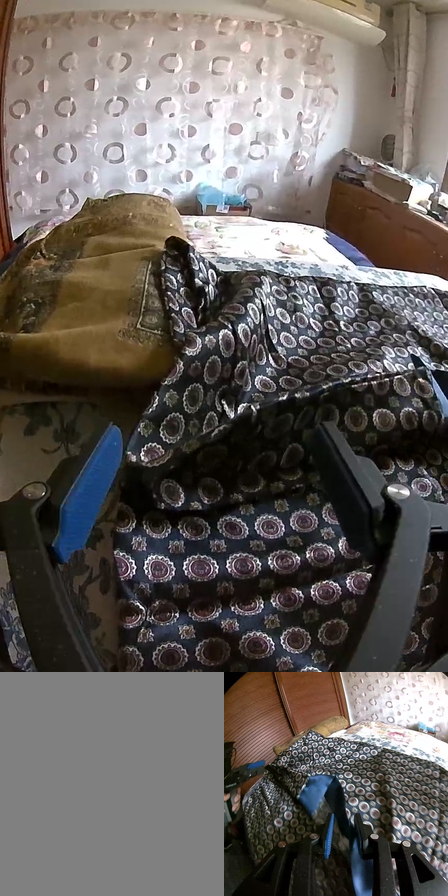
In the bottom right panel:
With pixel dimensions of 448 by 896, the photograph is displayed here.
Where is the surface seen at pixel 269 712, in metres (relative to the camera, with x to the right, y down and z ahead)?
(-0.509, -0.541, 0.549)

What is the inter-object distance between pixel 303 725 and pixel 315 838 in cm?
96.2

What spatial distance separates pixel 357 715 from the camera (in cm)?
188.4

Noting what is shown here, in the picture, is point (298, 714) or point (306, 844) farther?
point (298, 714)

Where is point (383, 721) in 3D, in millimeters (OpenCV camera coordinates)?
(875, -1218, 1644)

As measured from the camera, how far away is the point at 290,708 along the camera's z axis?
25.30 inches

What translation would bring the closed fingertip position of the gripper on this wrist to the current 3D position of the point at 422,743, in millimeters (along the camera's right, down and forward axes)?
(866, -484, 639)

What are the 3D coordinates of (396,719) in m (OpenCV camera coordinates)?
(1.065, -1.199, 1.448)

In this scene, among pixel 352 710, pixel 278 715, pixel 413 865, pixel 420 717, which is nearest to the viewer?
pixel 413 865

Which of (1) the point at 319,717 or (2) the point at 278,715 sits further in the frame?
(1) the point at 319,717

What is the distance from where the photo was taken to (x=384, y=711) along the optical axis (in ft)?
4.861

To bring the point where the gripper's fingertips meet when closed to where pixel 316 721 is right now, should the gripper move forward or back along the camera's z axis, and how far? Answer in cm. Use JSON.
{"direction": "forward", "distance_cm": 77.5}

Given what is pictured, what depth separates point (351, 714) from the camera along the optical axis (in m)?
1.922

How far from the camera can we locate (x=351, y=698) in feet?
5.327

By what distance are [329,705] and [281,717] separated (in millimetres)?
547

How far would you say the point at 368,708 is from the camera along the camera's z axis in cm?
161.5

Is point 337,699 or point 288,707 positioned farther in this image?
point 337,699

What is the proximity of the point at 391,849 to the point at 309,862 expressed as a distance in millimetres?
61

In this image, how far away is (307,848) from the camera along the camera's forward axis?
65 mm

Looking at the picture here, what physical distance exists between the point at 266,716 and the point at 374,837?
0.914 m

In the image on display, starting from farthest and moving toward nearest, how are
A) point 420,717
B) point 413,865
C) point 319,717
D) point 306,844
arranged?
1. point 420,717
2. point 319,717
3. point 306,844
4. point 413,865

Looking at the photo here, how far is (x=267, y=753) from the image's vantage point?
0.672 metres

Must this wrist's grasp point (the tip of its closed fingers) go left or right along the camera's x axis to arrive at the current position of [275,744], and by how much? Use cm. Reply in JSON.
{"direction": "left", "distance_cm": 49.3}

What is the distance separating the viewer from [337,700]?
962mm

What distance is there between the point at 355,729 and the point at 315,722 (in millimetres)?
479

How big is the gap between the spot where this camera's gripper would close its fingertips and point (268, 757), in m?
0.821

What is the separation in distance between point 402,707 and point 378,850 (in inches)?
82.62
